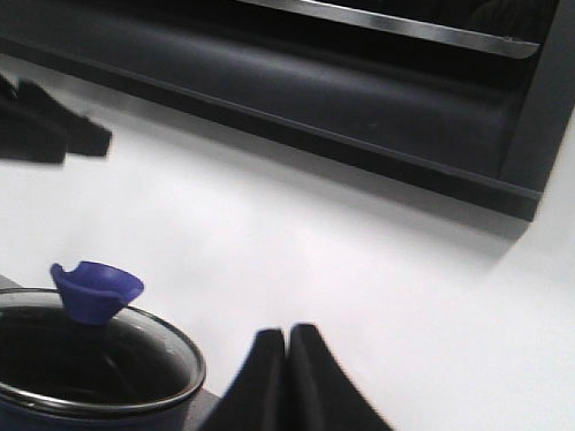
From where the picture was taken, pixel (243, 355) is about 641mm away.
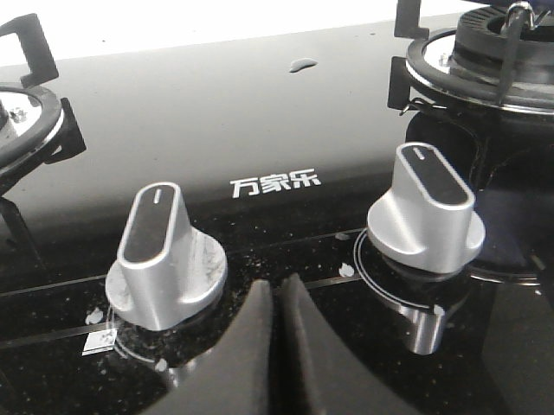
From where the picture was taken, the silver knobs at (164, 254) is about 130mm away.
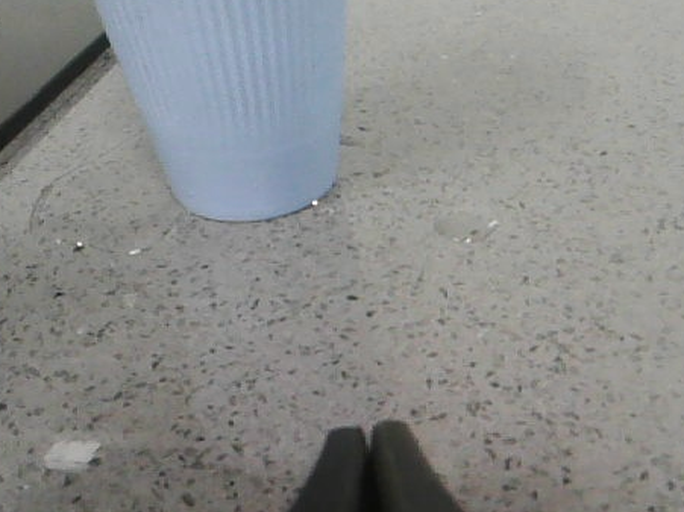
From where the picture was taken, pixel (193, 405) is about 173mm away.
